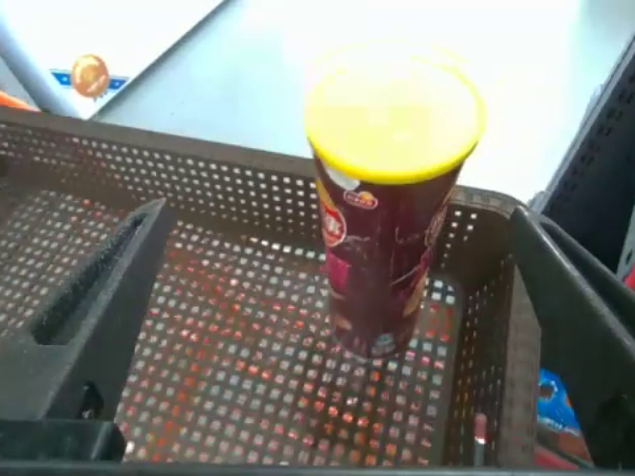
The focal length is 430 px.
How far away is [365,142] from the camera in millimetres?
159

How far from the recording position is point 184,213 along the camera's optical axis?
0.405 m

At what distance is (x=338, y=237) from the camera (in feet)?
0.654

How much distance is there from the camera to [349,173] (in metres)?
0.158

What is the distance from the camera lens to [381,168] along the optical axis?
153mm

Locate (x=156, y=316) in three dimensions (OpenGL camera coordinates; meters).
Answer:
(-0.138, -0.067, -0.364)

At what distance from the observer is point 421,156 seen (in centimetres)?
15.4

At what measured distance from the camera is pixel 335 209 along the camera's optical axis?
7.21 inches

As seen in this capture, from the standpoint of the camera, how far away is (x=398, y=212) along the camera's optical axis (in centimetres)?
17.0

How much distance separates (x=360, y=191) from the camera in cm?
16.3
